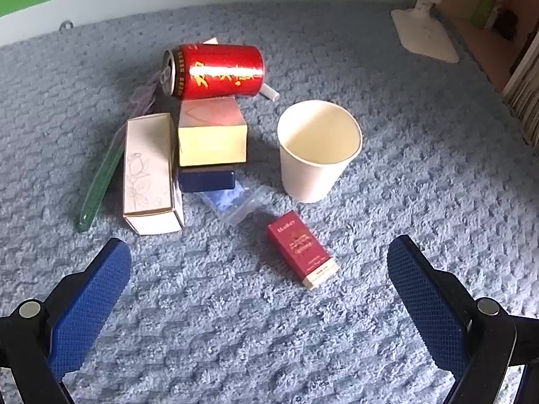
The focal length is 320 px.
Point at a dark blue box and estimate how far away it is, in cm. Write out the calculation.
Position in the image: (207, 178)
Edges: (178, 180), (235, 176)
Span in the image = √((235 - 178)² + (180 - 176)²) = 57 px
Physical span ≈ 5.4 cm
Distance = focal length · physical span / span in the image = 320 · 5.4 / 57 = 30.3 cm
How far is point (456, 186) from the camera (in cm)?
36.7
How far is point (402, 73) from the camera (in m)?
0.482
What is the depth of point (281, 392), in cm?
23.6
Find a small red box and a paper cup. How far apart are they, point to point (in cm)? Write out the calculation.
Small red box: at (302, 249), depth ≈ 28.9 cm
Paper cup: at (317, 152), depth ≈ 33.4 cm
Difference across the image ≈ 9.3 cm
Depth difference = 33.4 - 28.9 = 4.5 cm
Distance = √(difference across the image² + depth difference²) = √(9.3² + 4.5²) = 10.3 cm
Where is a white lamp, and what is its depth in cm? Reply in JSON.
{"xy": [427, 35], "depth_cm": 55.3}
